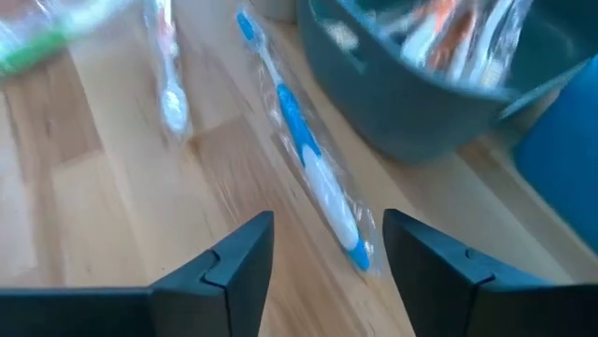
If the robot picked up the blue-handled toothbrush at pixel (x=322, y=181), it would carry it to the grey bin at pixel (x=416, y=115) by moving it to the right in the frame.
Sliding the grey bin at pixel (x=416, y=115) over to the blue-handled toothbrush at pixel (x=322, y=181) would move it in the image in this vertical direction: down.
